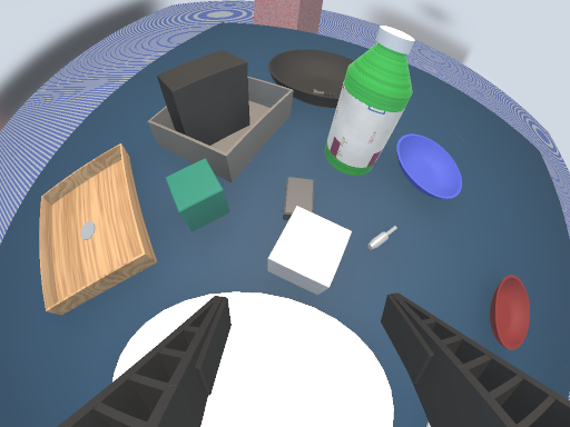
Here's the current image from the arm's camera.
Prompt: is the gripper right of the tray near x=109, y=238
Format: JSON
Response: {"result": true}

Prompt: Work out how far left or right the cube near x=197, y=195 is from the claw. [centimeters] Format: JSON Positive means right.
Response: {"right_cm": -8.1}

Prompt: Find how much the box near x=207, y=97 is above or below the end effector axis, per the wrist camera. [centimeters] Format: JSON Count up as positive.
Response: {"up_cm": 12.4}

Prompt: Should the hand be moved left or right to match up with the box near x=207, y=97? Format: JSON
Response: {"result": "left"}

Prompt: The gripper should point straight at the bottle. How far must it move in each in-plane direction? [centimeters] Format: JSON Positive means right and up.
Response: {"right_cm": 6.1, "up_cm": 10.8}

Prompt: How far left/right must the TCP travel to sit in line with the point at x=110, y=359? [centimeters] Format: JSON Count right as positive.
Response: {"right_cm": -17.1}

